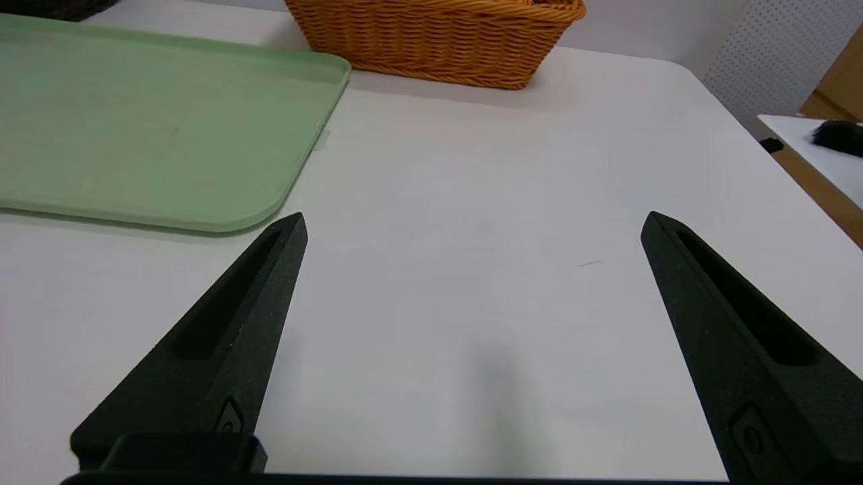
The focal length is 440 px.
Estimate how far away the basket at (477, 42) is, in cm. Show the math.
Actual size ≈ 24.3 cm
Edges: (309, 44), (554, 44)
Size in pixels = 554 − 309 = 245 px
Distance from the camera = focal length × actual size ÷ size in pixels = 440 × 24.3 ÷ 245 = 43.6 cm
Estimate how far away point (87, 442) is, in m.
0.063
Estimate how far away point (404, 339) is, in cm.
21.1
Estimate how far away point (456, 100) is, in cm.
43.6
